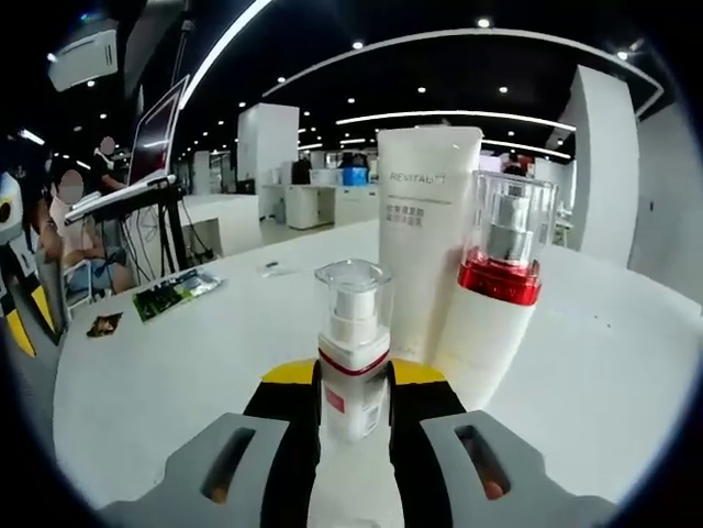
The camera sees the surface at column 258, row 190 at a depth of 4039 millimeters.
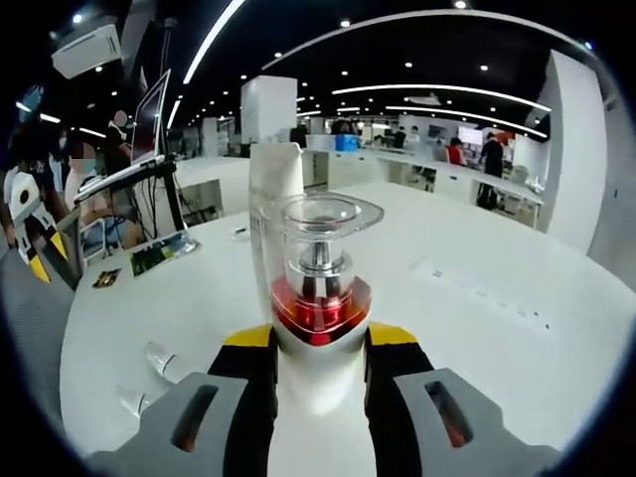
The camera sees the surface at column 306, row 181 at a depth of 3748 millimeters.
